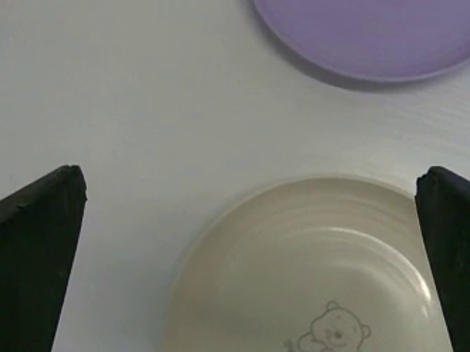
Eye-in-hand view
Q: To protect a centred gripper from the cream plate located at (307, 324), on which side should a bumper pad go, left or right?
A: right
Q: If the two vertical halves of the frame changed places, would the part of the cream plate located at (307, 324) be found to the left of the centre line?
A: yes
